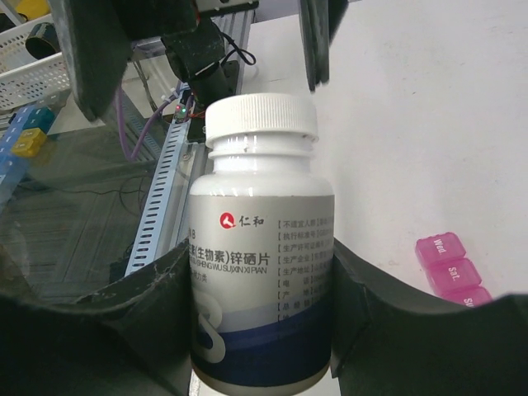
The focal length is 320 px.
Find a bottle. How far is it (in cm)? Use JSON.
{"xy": [261, 214], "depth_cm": 9.0}
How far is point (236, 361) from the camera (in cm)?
9.3
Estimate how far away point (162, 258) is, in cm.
10.7
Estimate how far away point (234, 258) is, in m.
0.091
